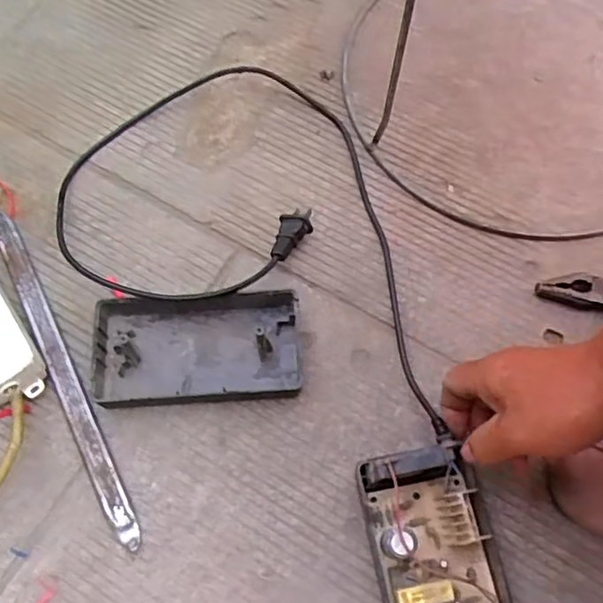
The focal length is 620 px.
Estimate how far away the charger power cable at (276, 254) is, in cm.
52.0
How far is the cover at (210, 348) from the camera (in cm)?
47.2
